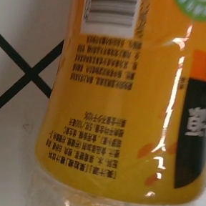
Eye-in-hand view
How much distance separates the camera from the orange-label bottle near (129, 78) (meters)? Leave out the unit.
0.074
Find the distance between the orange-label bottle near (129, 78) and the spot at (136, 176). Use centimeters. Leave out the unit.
2.6
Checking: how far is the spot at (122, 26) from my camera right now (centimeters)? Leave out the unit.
7.4
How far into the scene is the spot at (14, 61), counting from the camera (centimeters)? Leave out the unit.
12.9
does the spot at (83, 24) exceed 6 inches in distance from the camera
No.
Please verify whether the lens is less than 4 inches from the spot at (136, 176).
Yes.
